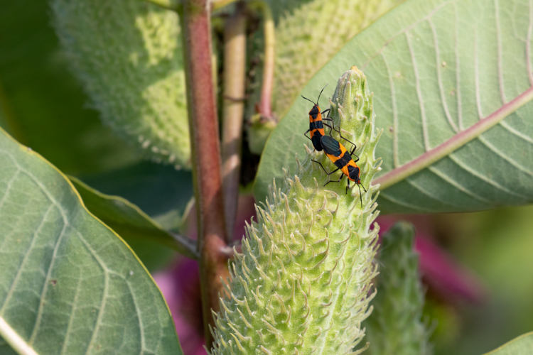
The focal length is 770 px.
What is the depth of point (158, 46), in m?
0.230
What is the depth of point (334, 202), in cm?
17.3
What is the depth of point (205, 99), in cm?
21.0
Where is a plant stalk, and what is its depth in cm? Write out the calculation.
Location: (232, 109)
Endpoints: (230, 237), (239, 3)
Size in the image = sqrt((239 - 230)^2 + (237 - 3)^2) = 234 px
True size ≈ 7.0 cm
Depth = focal length * true size / size in the image = 770 * 7.0 / 234 = 23.0 cm
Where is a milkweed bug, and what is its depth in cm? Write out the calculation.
Location: (342, 162)
Endpoints: (324, 135), (362, 207)
Size in the image = sqrt((362 - 324)^2 + (207 - 135)^2) = 81 px
True size ≈ 1.8 cm
Depth = focal length * true size / size in the image = 770 * 1.8 / 81 = 17.1 cm
